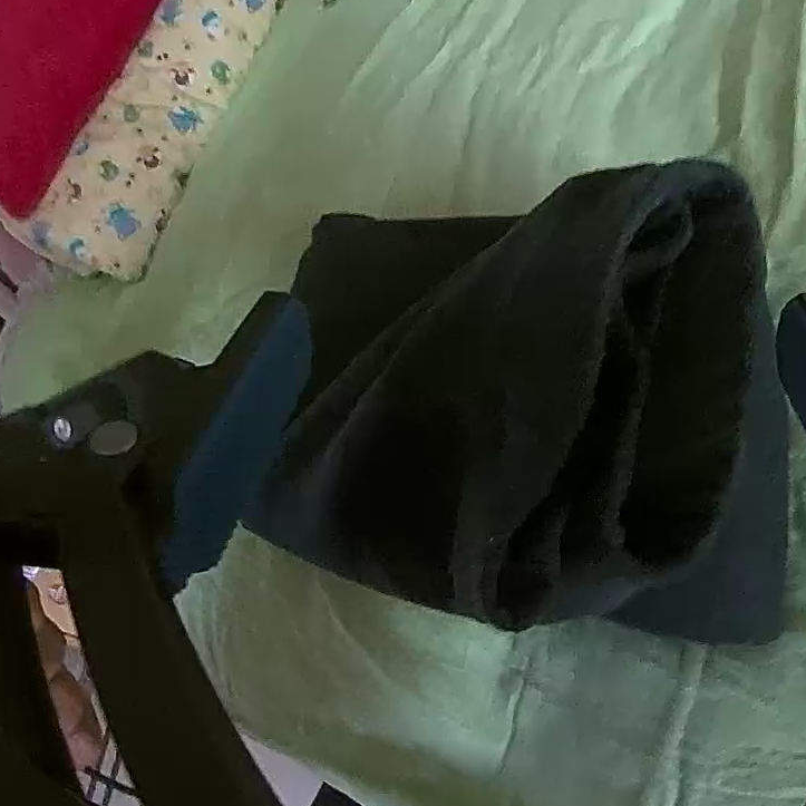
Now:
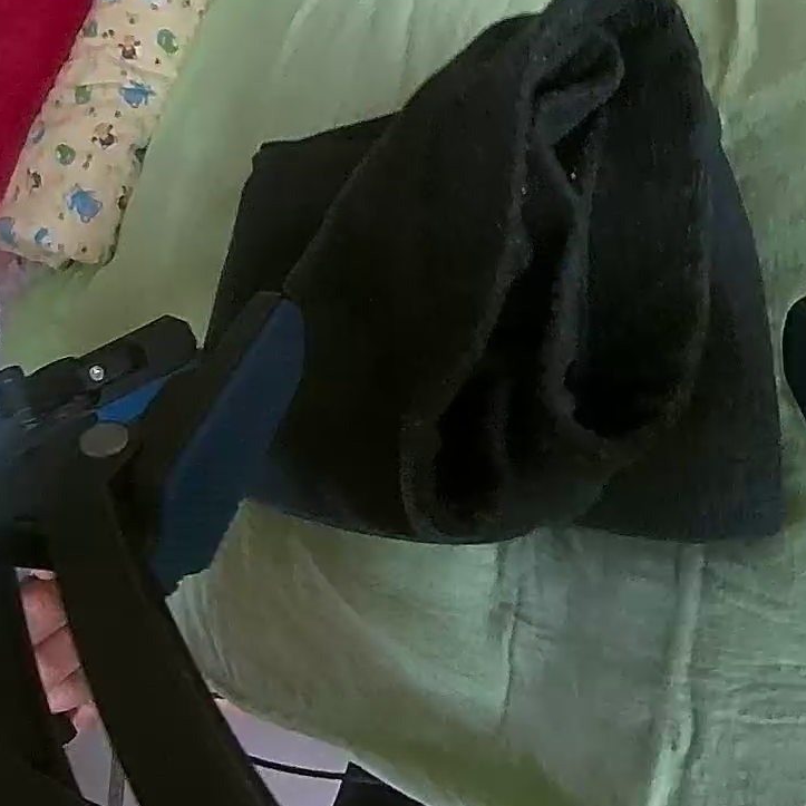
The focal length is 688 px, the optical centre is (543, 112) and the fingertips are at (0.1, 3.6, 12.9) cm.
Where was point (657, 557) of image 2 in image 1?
[665, 646]
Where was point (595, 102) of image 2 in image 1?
[664, 259]
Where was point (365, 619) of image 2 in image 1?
[376, 663]
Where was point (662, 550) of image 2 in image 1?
[671, 642]
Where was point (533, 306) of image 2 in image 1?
[596, 445]
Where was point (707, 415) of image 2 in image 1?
[729, 542]
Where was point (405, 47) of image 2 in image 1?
[465, 129]
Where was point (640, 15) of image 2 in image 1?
[714, 191]
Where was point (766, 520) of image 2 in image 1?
[766, 629]
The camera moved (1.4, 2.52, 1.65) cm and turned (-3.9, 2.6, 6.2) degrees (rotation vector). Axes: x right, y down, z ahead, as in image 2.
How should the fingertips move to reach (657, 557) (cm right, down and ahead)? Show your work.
Same point in image 1: (665, 646)
Lens distortion: too large to triangulate
Depth ~ 14.4 cm
Right of the camera ~ 2.8 cm
Down from the camera ~ 11.1 cm
From the fingertips = (right, down, depth) - fingertips = (2.8, 11.1, 14.4) - (0.1, 3.6, 12.9) = (2.7, 7.5, 1.5) cm
Between the fingers? no
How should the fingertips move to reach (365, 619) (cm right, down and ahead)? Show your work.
Same point in image 1: (376, 663)
Lens distortion: too large to triangulate
Depth ~ 19.7 cm
Right of the camera ~ -6.6 cm
Down from the camera ~ 18.7 cm
From the fingertips = (right, down, depth) - fingertips = (-6.6, 18.7, 19.7) - (0.1, 3.6, 12.9) = (-6.7, 15.1, 6.8) cm
Between the fingers? no
